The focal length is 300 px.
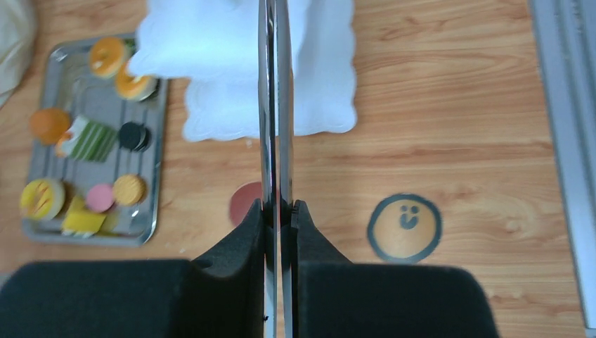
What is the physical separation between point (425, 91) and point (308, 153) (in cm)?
17.2

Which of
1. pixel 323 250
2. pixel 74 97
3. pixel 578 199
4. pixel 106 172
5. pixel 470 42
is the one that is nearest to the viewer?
pixel 323 250

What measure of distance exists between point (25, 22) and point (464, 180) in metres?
0.763

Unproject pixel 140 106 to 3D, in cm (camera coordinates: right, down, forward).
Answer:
(-25.3, -9.9, 49.0)

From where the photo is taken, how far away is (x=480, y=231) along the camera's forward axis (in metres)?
0.351

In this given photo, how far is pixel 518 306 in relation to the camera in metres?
0.332

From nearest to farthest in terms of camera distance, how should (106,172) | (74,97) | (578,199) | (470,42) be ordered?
(578,199)
(470,42)
(106,172)
(74,97)

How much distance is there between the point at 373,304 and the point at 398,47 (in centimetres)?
43.3

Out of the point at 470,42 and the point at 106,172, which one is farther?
the point at 106,172

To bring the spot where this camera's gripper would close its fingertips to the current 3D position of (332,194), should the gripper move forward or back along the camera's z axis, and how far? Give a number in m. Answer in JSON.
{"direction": "forward", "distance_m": 0.249}

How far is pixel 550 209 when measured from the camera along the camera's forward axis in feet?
1.109

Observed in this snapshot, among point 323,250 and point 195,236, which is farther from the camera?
point 195,236

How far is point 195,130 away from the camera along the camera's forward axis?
43.8 cm

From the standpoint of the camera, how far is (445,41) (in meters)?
0.392

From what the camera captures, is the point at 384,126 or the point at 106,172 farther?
the point at 106,172

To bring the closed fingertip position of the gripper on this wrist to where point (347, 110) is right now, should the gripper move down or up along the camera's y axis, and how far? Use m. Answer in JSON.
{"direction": "up", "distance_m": 0.094}

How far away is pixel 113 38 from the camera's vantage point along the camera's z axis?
48.8cm

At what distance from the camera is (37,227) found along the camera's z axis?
0.503m

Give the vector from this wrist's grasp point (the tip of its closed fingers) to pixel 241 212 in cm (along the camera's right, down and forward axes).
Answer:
(-7.0, 4.3, 27.5)

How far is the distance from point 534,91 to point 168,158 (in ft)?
1.640

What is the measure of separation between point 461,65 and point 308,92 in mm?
199

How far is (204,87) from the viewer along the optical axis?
1.492 feet

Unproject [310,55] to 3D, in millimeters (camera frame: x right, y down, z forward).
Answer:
(21, -158, 430)

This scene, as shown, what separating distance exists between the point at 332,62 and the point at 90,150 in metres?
0.411

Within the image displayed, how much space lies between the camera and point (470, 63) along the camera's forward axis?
0.380 meters

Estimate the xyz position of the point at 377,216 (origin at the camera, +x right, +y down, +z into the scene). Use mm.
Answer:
(103, 62, 380)

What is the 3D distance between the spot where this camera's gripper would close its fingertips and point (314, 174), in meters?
0.261
